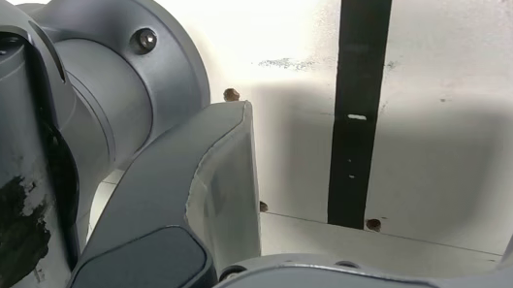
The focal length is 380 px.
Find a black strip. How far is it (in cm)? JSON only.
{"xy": [363, 72], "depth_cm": 16.7}
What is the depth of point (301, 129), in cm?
19.1
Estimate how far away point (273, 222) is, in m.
0.23
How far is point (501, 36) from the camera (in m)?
0.14
